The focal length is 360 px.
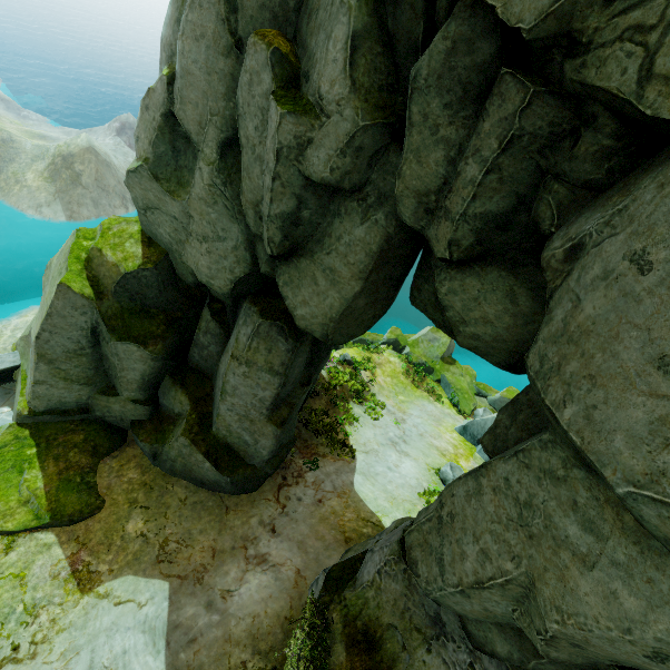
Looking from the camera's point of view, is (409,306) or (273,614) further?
(409,306)

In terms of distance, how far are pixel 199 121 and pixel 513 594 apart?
9169mm

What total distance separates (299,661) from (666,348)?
28.5ft

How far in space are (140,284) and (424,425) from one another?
617 inches

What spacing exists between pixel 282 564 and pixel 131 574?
4211 millimetres

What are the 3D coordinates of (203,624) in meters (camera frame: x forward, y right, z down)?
(9.50, -3.51, 7.69)

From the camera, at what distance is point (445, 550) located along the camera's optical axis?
502 cm

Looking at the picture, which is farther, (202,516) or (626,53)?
(202,516)

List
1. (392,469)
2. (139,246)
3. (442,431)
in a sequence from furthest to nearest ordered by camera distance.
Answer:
1. (442,431)
2. (392,469)
3. (139,246)

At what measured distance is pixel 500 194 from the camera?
3.91 meters

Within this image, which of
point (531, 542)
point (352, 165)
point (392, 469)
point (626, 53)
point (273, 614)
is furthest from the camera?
point (392, 469)

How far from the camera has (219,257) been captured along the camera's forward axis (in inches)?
345

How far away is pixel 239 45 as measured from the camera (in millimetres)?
6167

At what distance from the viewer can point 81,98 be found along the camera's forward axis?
71613 mm

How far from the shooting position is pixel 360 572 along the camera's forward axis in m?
7.71

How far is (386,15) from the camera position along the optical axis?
4564 mm

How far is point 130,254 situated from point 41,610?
9573mm

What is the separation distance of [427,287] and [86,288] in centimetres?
944

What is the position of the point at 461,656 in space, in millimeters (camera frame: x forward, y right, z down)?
(5936, 2061, 5245)

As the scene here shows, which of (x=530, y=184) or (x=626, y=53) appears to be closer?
(x=626, y=53)

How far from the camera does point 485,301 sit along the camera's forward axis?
5.02 meters

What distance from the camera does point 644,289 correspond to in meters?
2.58

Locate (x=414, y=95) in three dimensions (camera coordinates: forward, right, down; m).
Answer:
(4.38, 0.98, -2.97)
